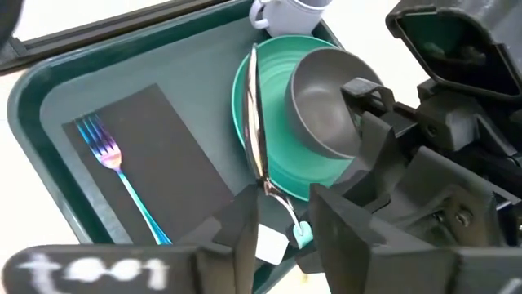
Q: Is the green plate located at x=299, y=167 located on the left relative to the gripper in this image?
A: nope
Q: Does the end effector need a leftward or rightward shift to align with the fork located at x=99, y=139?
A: left
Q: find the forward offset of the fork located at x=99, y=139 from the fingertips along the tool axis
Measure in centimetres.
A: approximately 18.5 cm
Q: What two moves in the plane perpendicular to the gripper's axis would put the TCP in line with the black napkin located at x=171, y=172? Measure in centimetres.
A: 11.7 cm to the left; 7.5 cm down
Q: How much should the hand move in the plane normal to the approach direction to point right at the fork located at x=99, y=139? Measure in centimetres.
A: 19.5 cm to the left; 3.4 cm down
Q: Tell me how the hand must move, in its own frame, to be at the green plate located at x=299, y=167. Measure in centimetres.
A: 3.9 cm to the right; 9.1 cm down; 23.5 cm forward
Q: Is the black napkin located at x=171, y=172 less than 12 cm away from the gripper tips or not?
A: nope
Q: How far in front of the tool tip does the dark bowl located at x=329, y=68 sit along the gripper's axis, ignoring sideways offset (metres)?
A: approximately 0.267 m
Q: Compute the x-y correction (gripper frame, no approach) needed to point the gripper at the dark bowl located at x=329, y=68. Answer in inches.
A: 3.0 in to the right; 1.5 in up
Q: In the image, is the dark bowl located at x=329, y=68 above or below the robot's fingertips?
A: above
